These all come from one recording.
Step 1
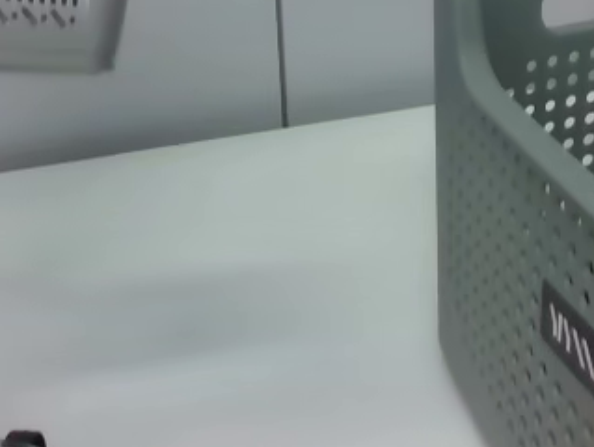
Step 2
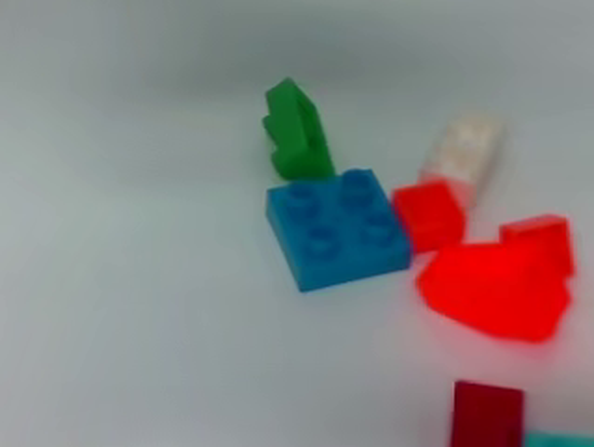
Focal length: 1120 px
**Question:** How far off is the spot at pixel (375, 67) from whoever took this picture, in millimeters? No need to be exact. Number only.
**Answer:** 367

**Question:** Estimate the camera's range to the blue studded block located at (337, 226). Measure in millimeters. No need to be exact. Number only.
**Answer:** 303

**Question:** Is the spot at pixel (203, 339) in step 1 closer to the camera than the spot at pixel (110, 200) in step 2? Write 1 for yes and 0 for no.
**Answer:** 0

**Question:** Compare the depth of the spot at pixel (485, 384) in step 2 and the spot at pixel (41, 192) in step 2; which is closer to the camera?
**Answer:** spot at pixel (485, 384) in step 2

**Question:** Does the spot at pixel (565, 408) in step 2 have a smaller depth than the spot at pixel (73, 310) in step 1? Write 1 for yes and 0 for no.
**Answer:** 1

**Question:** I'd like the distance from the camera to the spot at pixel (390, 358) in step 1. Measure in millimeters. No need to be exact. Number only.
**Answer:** 511

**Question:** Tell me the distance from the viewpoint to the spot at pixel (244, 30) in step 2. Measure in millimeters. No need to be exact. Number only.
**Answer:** 381

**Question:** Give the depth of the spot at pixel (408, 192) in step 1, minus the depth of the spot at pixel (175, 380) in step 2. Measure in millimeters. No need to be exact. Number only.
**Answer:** 357

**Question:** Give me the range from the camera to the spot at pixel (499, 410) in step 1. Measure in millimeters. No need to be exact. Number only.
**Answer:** 424

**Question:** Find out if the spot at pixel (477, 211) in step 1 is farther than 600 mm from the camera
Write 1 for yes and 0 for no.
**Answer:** 0

